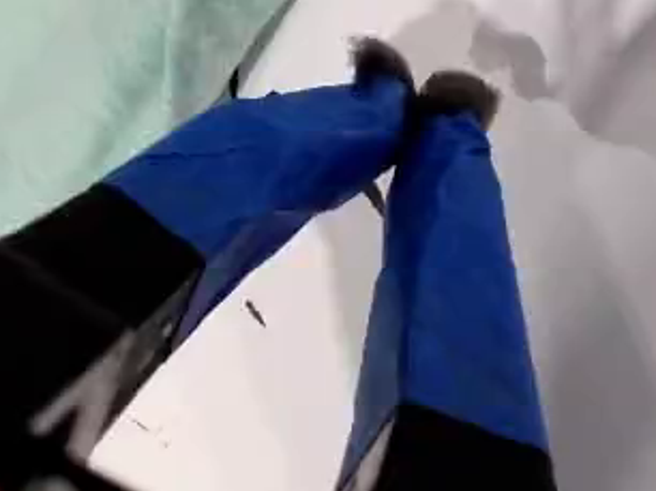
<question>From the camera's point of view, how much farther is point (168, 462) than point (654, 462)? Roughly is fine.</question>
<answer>Estimated 8cm.</answer>
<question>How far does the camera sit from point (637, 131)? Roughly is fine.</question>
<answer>Close to 16cm.</answer>
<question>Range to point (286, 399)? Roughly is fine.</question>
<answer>The depth is 22cm.</answer>
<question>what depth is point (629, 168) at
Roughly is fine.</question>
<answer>Roughly 16cm.</answer>
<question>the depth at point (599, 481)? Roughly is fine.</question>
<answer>Point (599, 481) sits about 18cm away.</answer>
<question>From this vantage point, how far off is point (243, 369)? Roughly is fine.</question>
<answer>About 23cm.</answer>
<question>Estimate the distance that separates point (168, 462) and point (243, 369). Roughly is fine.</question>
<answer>It comes to 4cm.</answer>
